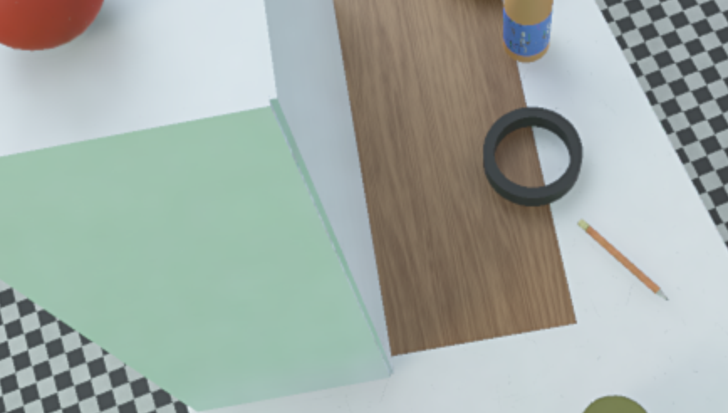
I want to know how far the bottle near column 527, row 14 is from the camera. It's 1046 mm away.
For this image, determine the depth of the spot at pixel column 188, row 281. It's roughly 683 mm from the lens.
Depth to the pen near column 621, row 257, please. It's about 1042 mm away.
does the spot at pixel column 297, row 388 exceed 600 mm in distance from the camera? yes
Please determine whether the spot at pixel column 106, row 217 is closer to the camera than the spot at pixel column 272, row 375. yes
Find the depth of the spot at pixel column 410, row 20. It's 1168 mm away.
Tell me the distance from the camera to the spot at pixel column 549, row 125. 1092 mm from the camera.
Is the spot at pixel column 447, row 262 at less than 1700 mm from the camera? yes
